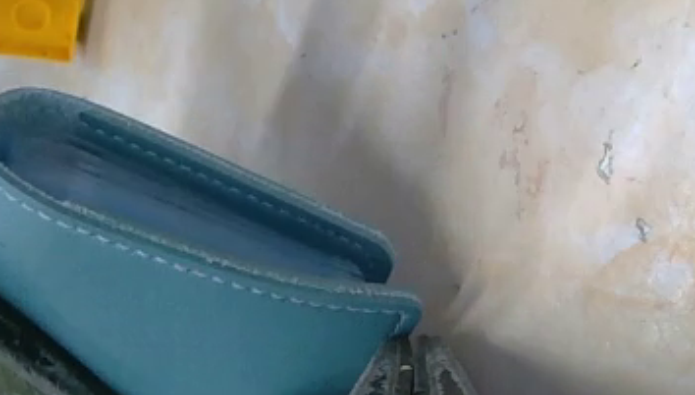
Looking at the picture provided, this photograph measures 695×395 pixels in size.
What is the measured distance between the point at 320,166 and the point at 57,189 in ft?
0.207

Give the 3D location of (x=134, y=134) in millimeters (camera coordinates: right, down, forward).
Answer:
(-35, -10, 145)

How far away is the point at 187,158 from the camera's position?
0.145 metres

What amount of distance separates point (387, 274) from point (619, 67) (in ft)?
0.179

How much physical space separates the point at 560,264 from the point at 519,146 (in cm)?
2.1

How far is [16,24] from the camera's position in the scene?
1.044ft

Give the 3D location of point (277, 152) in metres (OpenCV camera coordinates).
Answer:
(-0.016, -0.010, 0.204)

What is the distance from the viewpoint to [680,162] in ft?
0.357

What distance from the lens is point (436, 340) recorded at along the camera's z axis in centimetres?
13.7

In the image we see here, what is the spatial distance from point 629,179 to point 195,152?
7.1cm

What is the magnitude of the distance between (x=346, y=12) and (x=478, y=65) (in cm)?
4.5

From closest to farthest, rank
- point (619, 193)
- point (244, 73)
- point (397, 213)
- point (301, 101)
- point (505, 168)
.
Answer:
point (619, 193)
point (505, 168)
point (397, 213)
point (301, 101)
point (244, 73)

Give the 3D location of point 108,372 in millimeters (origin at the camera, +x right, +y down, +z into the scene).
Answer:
(-43, 32, 159)

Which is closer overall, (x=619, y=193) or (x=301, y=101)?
(x=619, y=193)

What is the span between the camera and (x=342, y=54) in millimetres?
182

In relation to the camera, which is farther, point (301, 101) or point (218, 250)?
point (301, 101)

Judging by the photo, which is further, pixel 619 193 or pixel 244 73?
pixel 244 73

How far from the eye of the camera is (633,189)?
11.5 centimetres

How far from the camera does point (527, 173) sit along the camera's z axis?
0.133 meters

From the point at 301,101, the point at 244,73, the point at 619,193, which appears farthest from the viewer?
the point at 244,73

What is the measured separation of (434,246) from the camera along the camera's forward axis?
0.500 feet

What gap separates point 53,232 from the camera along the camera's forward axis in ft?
0.446

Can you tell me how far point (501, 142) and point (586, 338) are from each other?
0.036m
